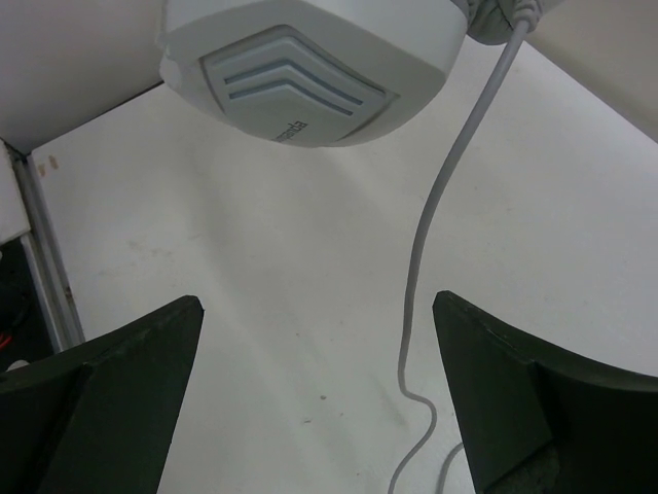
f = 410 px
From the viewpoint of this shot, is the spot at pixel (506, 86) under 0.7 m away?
yes

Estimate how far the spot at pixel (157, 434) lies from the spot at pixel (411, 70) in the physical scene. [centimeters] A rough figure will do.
Looks like 12 cm.

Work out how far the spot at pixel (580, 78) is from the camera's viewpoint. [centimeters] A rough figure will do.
53 cm or so.

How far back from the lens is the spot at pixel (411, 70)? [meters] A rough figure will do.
It's about 0.11 m away.

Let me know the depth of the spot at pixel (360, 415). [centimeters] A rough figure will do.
I'd say 40 cm.

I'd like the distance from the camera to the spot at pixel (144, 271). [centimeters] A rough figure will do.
49 cm, roughly.

